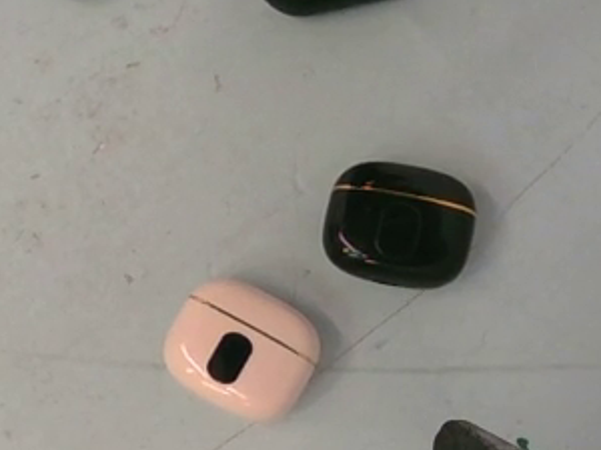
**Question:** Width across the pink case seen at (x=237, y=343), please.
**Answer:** ~0.053 meters

